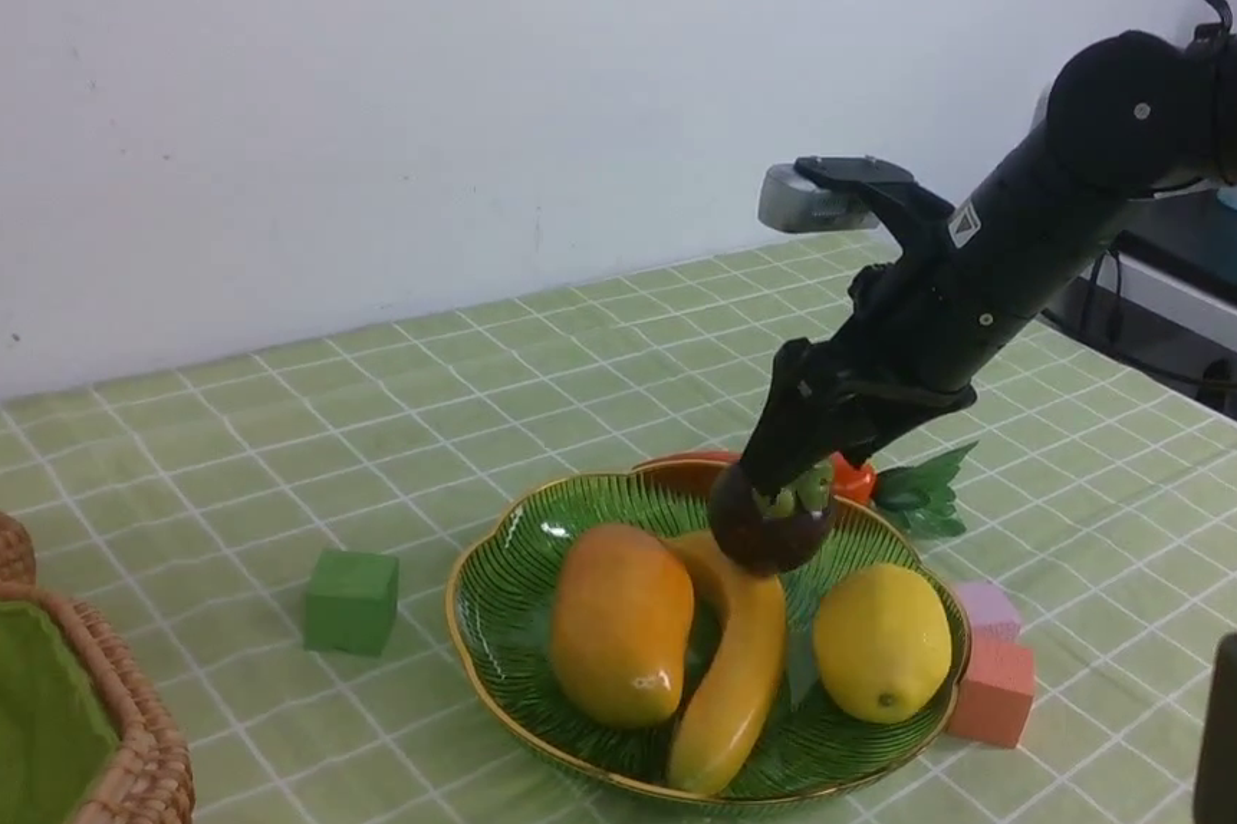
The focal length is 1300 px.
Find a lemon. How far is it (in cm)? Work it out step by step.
Pixel: (884, 628)
Endpoints: (871, 566), (894, 722)
Span in the image = √((894 − 871)² + (722 − 566)²) = 158 px
Real span ≈ 7.3 cm
Distance = focal length × real span ÷ span in the image = 1300 × 7.3 ÷ 158 = 60.1 cm
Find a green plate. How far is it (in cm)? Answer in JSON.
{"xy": [826, 754], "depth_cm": 58.8}
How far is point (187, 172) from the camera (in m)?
0.73
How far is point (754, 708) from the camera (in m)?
0.58
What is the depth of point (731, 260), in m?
1.07
